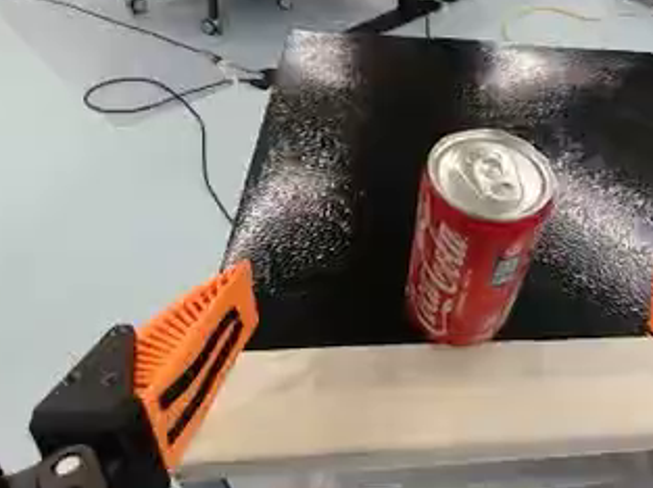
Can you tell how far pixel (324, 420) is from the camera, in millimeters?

245

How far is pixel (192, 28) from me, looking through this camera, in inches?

80.5

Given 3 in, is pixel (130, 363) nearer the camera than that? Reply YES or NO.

NO

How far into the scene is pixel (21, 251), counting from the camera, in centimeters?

135.3

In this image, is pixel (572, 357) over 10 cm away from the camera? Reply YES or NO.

YES

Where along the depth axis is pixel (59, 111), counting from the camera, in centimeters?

170.6

